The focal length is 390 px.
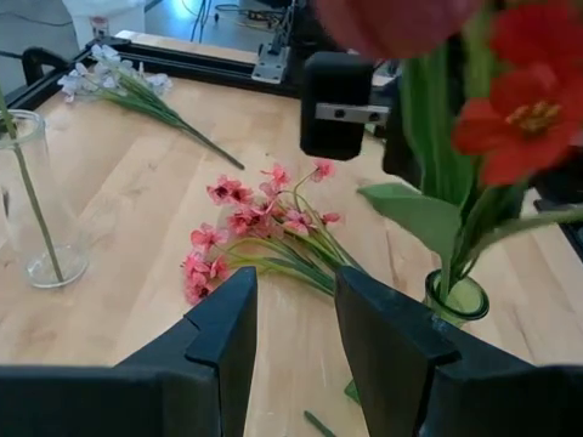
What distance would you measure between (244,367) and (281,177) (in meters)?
0.354

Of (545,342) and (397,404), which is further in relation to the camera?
(545,342)

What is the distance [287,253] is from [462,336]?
33.2 cm

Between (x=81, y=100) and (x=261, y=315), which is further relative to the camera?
(x=81, y=100)

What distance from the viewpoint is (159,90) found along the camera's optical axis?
24.26 inches

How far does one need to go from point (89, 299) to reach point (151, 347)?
30.9 cm

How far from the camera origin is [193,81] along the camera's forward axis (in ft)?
2.232

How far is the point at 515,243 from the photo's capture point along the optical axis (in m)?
0.502

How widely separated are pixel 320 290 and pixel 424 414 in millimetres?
319

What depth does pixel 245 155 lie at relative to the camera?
0.534 meters

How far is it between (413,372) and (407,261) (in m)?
0.381

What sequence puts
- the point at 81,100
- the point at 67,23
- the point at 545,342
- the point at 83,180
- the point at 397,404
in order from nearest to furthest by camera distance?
the point at 397,404 → the point at 545,342 → the point at 83,180 → the point at 81,100 → the point at 67,23

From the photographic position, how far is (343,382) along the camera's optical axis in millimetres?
315

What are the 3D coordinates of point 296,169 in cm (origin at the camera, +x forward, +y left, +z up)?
(52.8, -0.6, 6.5)

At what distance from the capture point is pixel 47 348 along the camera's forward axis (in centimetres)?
28.8

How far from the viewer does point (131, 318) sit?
0.322 meters

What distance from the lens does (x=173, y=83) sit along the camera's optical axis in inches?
26.13

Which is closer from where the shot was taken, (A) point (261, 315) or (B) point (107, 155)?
(A) point (261, 315)

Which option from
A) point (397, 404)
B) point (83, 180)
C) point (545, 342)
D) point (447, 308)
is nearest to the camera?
point (397, 404)

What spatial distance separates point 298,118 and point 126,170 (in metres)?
0.293

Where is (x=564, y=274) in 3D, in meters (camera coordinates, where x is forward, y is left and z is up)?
(0.472, -0.311, -0.065)

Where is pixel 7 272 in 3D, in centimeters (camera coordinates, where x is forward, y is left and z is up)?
(32.9, 25.4, -4.8)

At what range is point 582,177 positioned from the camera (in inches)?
9.04
